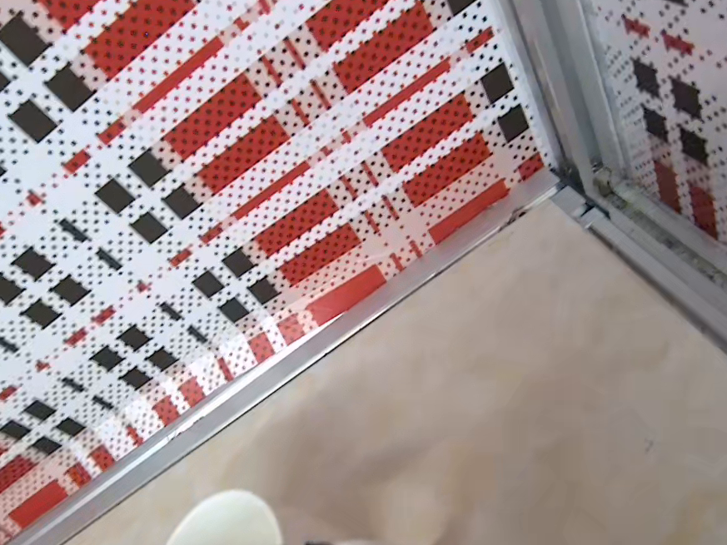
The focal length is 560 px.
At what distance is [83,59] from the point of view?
0.312 m

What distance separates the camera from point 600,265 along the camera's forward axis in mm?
358

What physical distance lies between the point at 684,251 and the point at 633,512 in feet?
0.638

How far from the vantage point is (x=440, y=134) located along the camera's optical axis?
41.5 centimetres

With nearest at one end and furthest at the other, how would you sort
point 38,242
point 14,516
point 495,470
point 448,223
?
1. point 495,470
2. point 38,242
3. point 448,223
4. point 14,516

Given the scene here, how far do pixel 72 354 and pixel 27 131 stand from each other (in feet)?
0.606

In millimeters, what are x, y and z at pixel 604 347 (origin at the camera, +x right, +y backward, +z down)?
(129, -324, 38)

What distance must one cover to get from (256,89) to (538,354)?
0.762 ft

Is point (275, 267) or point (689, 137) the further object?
point (275, 267)

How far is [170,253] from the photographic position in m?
0.411

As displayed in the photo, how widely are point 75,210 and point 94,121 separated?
0.064 meters

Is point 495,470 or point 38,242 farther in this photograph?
point 38,242

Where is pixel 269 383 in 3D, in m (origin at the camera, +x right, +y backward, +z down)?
(-0.079, -0.452, 0.085)

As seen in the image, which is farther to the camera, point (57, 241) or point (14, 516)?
point (14, 516)

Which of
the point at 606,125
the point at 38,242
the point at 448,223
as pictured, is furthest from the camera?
the point at 448,223

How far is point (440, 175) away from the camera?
43.2 centimetres

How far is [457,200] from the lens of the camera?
0.447 meters

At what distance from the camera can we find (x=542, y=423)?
315 mm

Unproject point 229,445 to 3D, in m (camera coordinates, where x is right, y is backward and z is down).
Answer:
(-0.104, -0.418, 0.124)

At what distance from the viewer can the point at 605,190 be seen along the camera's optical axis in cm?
44.6

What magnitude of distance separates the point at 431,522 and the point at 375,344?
0.127m

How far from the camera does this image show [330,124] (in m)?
0.389

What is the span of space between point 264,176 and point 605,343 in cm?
23.8
